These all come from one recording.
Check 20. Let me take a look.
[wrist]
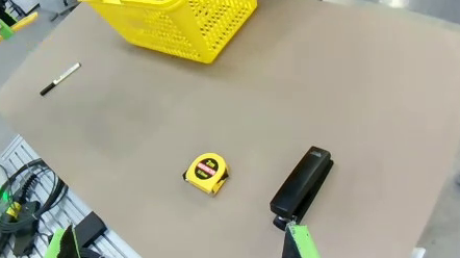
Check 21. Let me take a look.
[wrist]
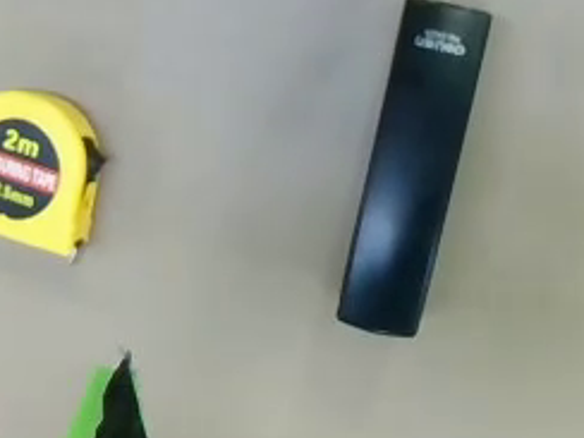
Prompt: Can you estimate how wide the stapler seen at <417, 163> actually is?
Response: 28 mm.

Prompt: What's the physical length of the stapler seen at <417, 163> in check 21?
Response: 112 mm.

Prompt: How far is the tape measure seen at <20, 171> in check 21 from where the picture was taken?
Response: 314 mm.

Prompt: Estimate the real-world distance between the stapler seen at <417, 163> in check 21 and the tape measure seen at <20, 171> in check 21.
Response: 153 mm.

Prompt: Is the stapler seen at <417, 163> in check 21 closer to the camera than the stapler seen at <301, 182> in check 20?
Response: Yes.

